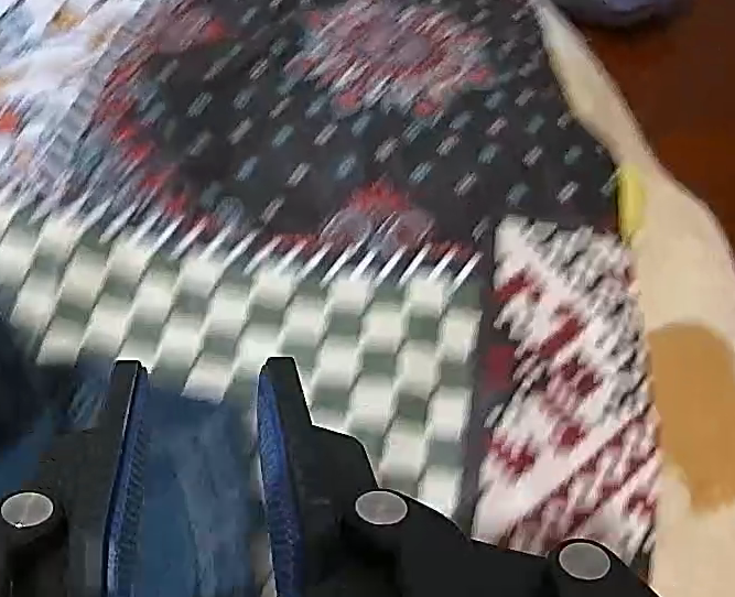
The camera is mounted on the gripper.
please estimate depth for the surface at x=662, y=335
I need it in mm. ~266 mm
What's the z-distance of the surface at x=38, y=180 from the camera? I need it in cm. ~25.9 cm
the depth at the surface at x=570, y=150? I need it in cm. ~30.5 cm
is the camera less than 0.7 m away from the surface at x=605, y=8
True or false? False
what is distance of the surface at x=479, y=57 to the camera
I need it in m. ~0.330 m
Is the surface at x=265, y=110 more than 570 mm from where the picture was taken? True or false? False
